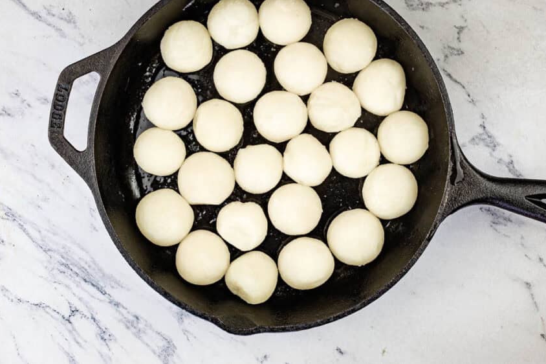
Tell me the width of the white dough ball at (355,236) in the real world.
about 49 millimetres
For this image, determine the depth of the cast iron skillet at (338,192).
about 872 millimetres
